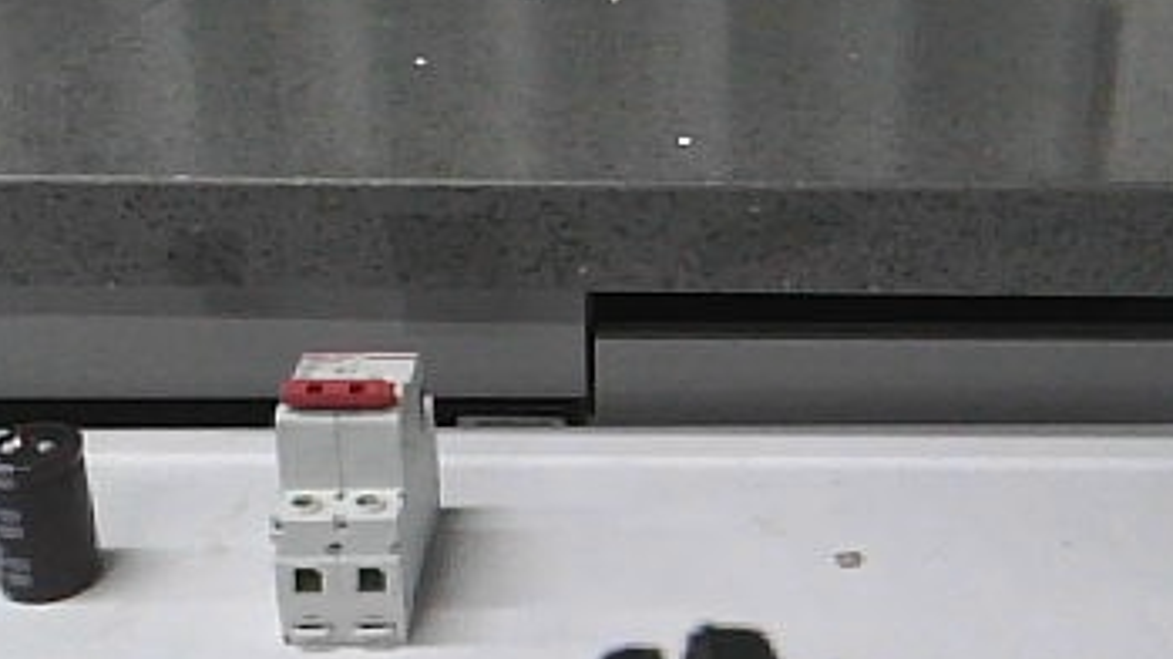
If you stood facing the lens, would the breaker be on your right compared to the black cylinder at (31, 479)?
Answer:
No.
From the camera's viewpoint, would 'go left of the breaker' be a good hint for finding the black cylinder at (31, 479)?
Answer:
Yes.
